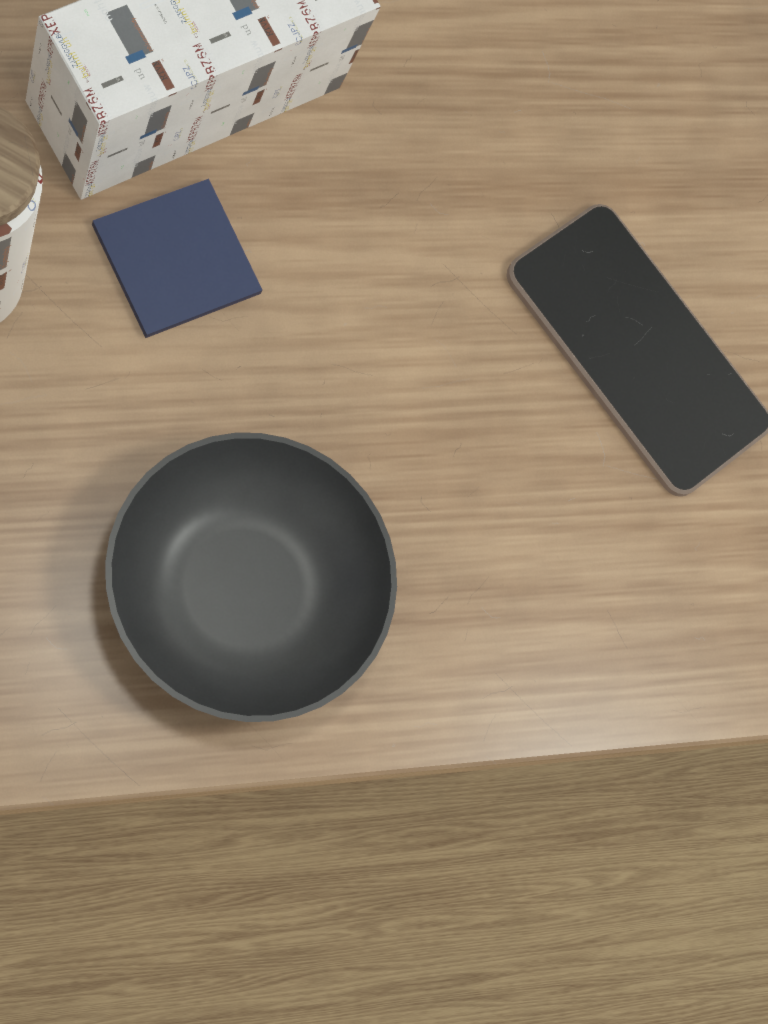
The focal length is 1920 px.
[request] What gripper opening do I need for the tile @ <176, 257>? Use a full sentence.
[reply] Width-wise, the tile @ <176, 257> comes in at 6.8 cm.
[request] Is the bowl @ <251, 577>'s width under 20 cm? True or false?
[reply] True
[request] Estimate the camera's range to the box @ <179, 75>. Use a full sentence.
[reply] Seen from the camera, the box @ <179, 75> lies at a depth of 92.8 cm.
[request] I want to know how far the bowl @ <251, 577> is from the camera. Use a full sentence.
[reply] The bowl @ <251, 577> lies at roughly 97.0 cm from the camera.
[request] What's the camera depth reading for the phone @ <639, 349>? Use a full sentence.
[reply] From where the picture was taken, the phone @ <639, 349> is about 105.0 cm away.
